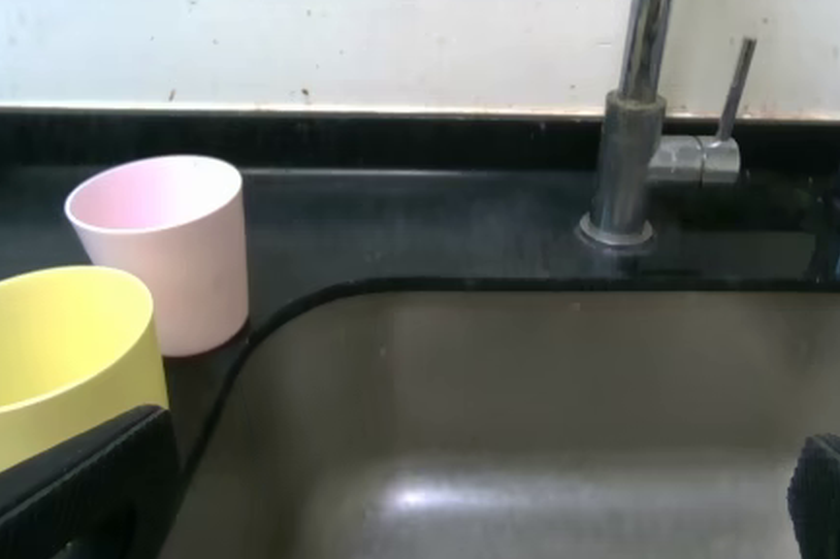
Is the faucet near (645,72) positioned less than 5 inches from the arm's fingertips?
no
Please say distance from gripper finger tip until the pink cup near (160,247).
roughly 9.2 inches
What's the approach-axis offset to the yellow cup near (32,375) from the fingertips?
roughly 4.3 inches
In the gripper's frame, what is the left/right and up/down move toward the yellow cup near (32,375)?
6.9 inches left, 3.5 inches down
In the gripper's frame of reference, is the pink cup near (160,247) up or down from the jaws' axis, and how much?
2.6 inches down
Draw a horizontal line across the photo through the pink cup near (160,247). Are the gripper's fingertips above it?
no
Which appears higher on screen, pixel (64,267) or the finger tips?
pixel (64,267)
